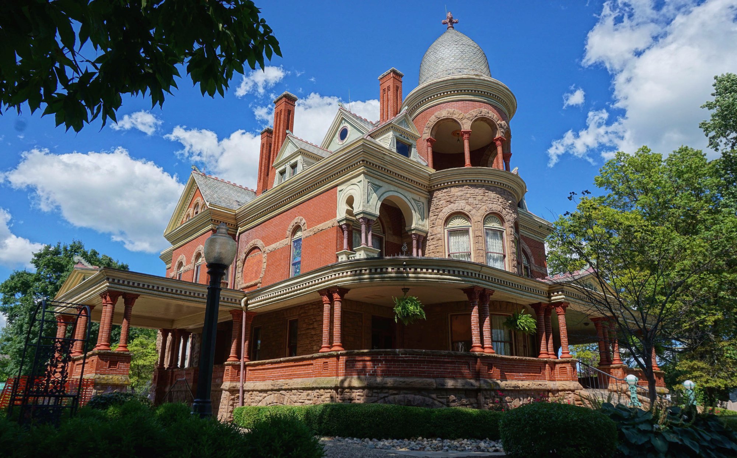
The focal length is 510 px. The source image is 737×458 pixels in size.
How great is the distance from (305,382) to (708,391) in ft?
71.5

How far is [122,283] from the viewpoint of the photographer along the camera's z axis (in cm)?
1864

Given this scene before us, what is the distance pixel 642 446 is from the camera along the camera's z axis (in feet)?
27.6

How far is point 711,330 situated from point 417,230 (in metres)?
15.7

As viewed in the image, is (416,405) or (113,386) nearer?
(416,405)

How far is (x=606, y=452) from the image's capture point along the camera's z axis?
7859mm

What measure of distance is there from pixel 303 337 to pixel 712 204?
21.9m

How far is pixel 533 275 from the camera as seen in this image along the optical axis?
27953 mm

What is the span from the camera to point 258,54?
6.14 metres

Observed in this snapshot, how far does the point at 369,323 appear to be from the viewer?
20375mm

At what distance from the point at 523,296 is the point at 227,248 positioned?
44.5 ft

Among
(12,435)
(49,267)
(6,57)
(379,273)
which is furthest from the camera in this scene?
(49,267)

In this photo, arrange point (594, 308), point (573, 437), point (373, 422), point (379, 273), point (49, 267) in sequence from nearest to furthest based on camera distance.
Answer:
point (573, 437)
point (373, 422)
point (379, 273)
point (594, 308)
point (49, 267)

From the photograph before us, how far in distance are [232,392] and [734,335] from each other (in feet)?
80.3

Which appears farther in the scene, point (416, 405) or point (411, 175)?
point (411, 175)

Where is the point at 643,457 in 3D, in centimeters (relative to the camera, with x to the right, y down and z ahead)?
(444, 369, 823)

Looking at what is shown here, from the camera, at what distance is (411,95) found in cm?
2545

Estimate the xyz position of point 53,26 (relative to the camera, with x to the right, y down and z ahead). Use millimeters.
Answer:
(-2575, -1659, 4172)

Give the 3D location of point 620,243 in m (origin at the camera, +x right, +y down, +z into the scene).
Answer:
(10.65, 0.62, 21.58)

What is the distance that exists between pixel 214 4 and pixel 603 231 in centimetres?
1861

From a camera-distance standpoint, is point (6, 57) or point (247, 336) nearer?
point (6, 57)

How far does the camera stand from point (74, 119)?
5.08 metres

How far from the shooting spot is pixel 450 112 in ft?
79.4
